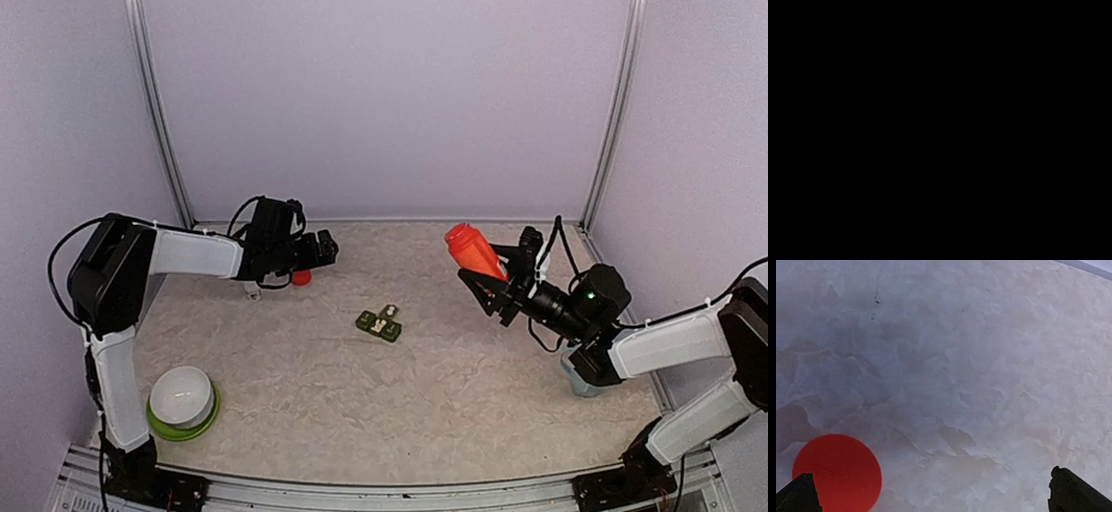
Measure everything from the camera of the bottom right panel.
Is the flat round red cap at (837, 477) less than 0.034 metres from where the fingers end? No.
